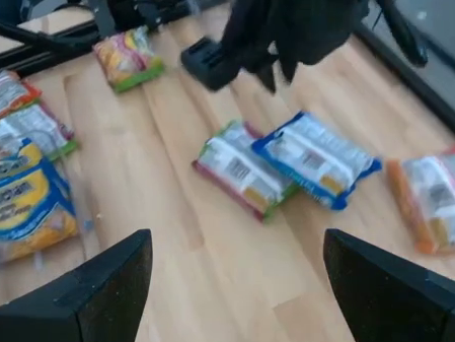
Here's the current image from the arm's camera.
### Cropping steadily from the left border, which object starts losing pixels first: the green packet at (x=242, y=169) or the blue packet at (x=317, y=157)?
the green packet

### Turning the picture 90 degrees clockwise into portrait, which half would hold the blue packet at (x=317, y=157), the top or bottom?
bottom

